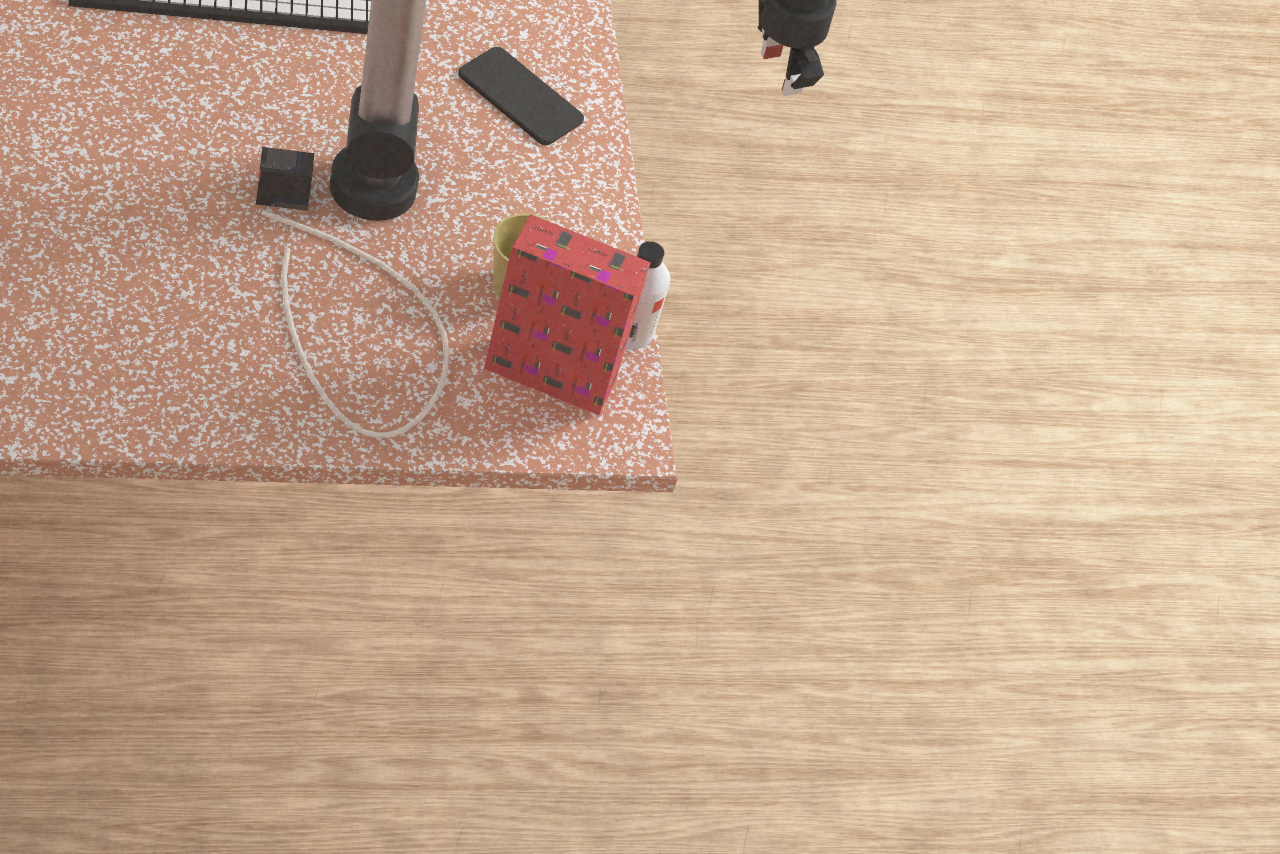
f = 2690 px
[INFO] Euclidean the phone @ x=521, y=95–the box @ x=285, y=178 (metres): 0.4
